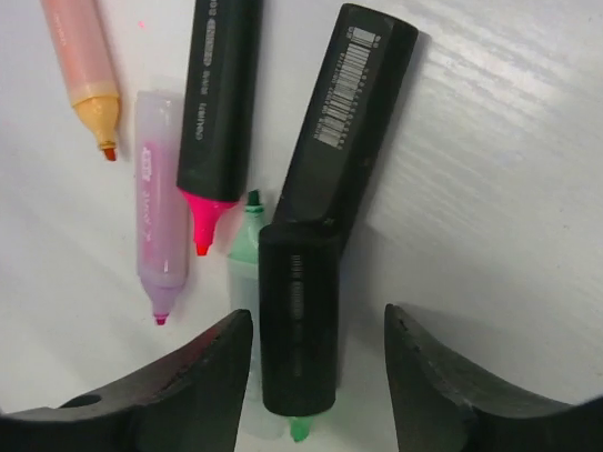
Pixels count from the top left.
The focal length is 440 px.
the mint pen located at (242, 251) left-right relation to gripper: left
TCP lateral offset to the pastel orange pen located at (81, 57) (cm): 9.6 left
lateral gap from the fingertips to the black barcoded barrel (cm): 1.0 right
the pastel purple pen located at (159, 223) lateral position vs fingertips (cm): 6.5 left
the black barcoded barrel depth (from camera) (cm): 12.3
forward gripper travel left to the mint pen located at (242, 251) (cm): 2.4
